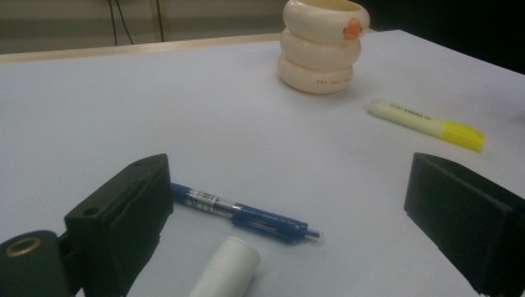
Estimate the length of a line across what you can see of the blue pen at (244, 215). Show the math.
True size ≈ 1.4 cm
Endpoints: (241, 227), (247, 207)
Size in the image = √((247 - 241)² + (227 - 207)²) = 21 px
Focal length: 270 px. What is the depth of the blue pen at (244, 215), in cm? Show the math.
Depth = focal length · true size / size in the image = 270 · 1.4 / 21 = 18.0 cm
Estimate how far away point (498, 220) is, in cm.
6.0
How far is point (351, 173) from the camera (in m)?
0.236
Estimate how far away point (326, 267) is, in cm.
16.7
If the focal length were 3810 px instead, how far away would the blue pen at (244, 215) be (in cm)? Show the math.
Depth = focal length · true size / size in the image = 3810 · 1.4 / 21 = 254.0 cm
